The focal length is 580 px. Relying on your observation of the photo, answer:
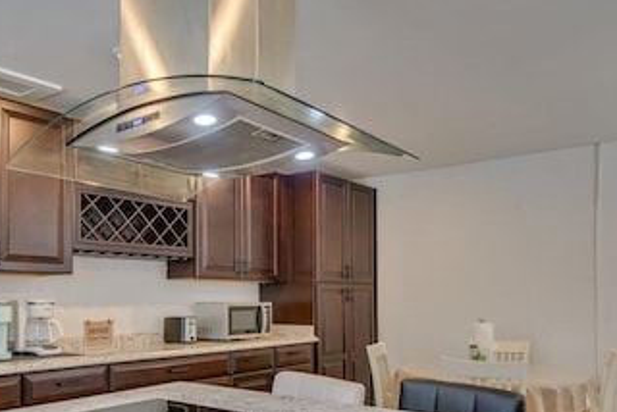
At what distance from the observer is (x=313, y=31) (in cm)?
254

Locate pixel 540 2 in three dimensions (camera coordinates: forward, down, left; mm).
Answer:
(2306, -751, -877)

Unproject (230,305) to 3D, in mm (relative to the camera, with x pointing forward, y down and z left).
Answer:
(4125, 728, 563)

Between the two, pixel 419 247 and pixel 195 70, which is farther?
pixel 419 247

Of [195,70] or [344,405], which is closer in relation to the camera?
[195,70]

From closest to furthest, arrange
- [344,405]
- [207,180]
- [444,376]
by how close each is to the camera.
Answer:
[344,405] < [207,180] < [444,376]

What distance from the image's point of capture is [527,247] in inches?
179

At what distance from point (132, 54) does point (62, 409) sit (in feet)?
3.64

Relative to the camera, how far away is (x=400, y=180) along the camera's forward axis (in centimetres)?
528

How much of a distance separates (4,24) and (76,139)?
3.64 ft

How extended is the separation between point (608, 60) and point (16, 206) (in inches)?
120

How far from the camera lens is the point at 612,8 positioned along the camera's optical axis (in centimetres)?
235

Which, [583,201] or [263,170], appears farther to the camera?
[583,201]

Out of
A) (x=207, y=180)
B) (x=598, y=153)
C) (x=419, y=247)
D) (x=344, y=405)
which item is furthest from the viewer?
(x=419, y=247)

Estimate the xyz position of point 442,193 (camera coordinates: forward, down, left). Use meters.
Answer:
(5.02, -0.09, -1.15)

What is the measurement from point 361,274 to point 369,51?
8.88 ft

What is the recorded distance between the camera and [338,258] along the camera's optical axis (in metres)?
4.82

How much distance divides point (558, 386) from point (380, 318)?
2.23m

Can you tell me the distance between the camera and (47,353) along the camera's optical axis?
3.05 m

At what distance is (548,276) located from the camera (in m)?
4.41

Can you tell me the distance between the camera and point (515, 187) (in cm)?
466

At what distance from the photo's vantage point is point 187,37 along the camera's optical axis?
4.79 ft

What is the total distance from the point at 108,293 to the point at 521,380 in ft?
8.55
